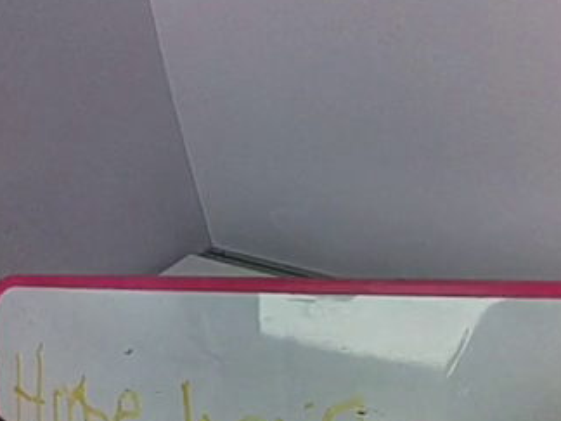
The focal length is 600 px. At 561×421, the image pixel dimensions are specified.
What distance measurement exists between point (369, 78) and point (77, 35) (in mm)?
399

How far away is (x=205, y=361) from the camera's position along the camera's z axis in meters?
0.22

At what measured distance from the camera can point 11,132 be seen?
704mm

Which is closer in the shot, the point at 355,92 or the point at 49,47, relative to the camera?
the point at 355,92

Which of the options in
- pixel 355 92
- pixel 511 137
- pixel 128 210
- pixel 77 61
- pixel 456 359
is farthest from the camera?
pixel 128 210

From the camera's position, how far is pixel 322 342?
0.20 metres

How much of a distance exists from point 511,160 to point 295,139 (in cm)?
28.1

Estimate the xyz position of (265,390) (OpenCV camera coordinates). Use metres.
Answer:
(-0.006, 0.063, 0.205)

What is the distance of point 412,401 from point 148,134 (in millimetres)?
734

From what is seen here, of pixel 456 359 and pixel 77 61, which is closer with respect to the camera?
pixel 456 359

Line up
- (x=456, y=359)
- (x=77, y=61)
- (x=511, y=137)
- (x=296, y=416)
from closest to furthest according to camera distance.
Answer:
(x=456, y=359)
(x=296, y=416)
(x=511, y=137)
(x=77, y=61)

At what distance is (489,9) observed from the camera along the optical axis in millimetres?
495

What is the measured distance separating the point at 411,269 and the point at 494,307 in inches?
20.70

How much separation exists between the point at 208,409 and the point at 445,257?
0.48 meters

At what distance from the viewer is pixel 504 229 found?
57.9 centimetres

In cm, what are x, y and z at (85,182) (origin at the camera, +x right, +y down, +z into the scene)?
(-26.7, -4.1, 79.1)

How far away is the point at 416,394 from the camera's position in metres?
0.18

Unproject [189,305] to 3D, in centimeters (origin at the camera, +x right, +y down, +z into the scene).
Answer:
(-3.4, 3.5, 21.8)

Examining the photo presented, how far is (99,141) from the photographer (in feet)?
2.62

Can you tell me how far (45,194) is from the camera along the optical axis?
74.8 cm

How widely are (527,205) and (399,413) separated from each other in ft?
1.39

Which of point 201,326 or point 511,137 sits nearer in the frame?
point 201,326

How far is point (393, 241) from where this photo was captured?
0.69m
